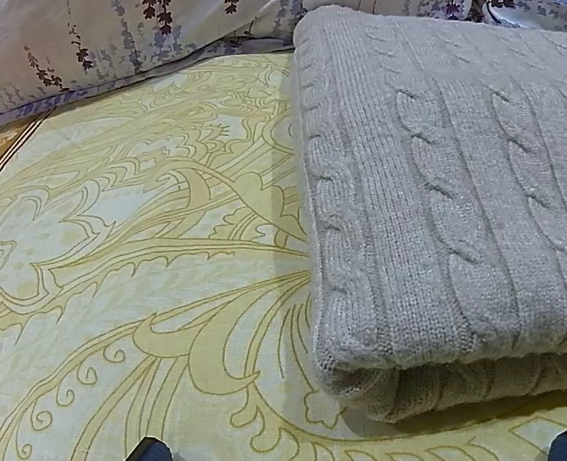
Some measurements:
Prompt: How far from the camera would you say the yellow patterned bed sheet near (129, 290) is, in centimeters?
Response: 15 cm

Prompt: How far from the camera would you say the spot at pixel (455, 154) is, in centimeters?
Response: 11 cm

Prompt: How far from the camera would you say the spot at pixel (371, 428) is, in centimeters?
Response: 11 cm

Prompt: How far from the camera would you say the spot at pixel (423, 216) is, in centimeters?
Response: 10 cm

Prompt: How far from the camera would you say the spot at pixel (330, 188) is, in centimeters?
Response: 11 cm

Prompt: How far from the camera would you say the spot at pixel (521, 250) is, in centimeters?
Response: 9 cm

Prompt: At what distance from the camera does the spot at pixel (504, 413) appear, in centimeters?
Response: 10 cm

